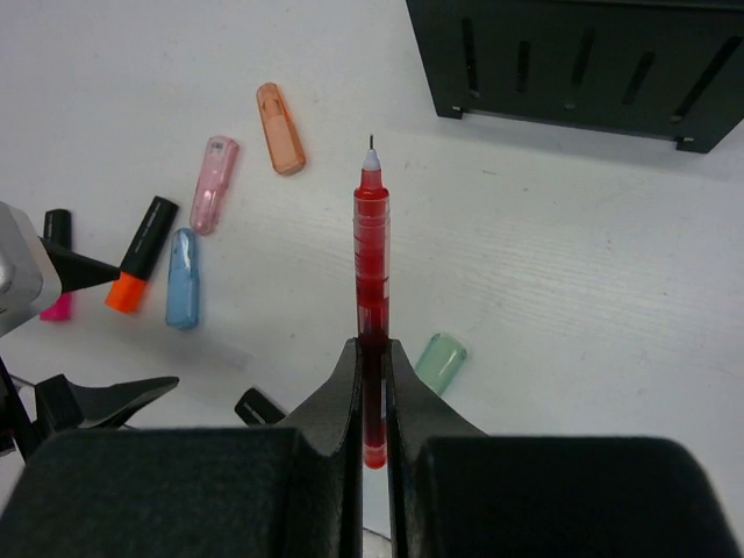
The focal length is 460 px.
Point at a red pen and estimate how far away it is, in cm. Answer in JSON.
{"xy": [370, 197], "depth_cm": 11.5}
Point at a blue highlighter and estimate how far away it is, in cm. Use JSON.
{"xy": [181, 307], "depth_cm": 37.4}
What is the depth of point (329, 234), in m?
0.365
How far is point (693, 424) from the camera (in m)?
0.284
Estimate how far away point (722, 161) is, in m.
0.301
